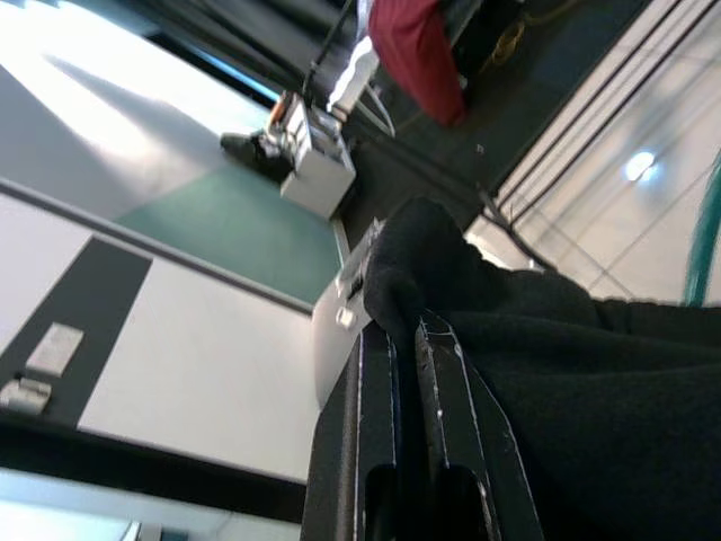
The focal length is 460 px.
Q1. Which one is closer up, the spot at (611, 502) or the spot at (617, 184)? Format: JSON
A1. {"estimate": "spot at (611, 502)"}

Q2. Let me check the distance from the spot at (462, 271) to the spot at (617, 184). Report lengths in cm. Format: JSON
A2. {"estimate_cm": 120.3}

Q3. From this vantage point, how far off is the spot at (462, 271)? Report lengths in cm. Format: JSON
A3. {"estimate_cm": 12.8}

Q4. dist the spot at (623, 306) to the spot at (133, 449)? Report lengths in cm. Format: JSON
A4. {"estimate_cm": 108.2}

Q5. Checking: how far is the spot at (133, 446) from the spot at (643, 400)? Report lengths in cm. Format: JSON
A5. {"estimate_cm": 110.5}

Q6. Estimate depth: the spot at (643, 400). Report lengths in cm. Format: JSON
A6. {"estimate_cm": 8.0}

Q7. Estimate the distance between the camera and the spot at (133, 449). Report lengths in cm. Format: JSON
A7. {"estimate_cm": 97.5}

